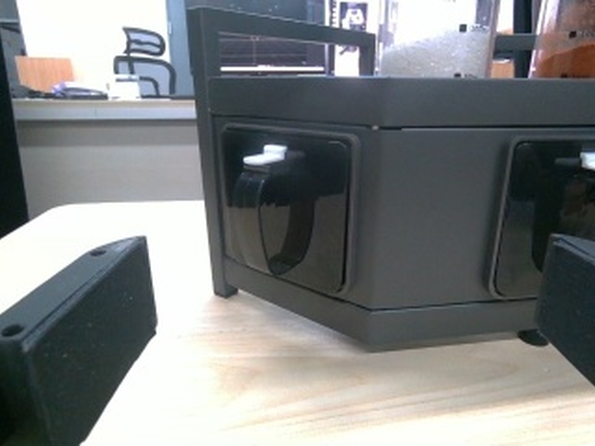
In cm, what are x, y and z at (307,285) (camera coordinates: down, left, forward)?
(3.0, -0.5, 19.3)

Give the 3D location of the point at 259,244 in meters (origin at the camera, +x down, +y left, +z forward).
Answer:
(0.009, 0.016, 0.168)

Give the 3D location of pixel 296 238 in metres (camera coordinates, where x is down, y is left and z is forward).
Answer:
(0.007, 0.000, 0.184)

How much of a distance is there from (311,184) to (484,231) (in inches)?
3.12

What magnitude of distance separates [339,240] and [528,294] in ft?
0.314

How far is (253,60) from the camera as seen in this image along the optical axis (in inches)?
72.36

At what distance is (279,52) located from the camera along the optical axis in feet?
6.086

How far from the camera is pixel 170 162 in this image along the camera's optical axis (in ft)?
5.094

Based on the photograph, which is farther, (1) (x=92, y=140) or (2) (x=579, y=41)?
(1) (x=92, y=140)

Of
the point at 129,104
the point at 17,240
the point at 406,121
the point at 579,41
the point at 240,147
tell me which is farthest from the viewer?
the point at 129,104

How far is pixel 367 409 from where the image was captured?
0.160 m

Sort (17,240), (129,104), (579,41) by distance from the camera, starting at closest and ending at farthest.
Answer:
(579,41), (17,240), (129,104)

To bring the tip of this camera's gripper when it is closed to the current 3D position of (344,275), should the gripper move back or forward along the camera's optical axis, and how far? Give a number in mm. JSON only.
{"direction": "forward", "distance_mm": 66}

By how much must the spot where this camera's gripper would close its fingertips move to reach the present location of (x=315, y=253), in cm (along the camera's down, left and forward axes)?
(0.7, 0.4, 7.3)

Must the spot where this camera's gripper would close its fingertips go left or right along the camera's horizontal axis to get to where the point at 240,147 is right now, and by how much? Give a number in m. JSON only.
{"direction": "left", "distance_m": 0.039}

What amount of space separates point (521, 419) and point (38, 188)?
67.90 inches

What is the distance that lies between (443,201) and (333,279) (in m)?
0.058

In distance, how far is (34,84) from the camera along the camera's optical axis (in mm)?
3435

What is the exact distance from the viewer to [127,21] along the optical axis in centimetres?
333.3

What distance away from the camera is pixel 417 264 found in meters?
0.176

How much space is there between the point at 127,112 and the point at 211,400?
1499 millimetres

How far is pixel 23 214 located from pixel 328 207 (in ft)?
4.541

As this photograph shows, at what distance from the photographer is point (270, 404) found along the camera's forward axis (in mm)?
163

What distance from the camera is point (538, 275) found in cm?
18.5

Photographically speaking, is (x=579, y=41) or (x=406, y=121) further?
(x=579, y=41)

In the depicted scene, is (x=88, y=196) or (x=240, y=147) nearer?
(x=240, y=147)

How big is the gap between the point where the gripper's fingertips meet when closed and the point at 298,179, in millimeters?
70
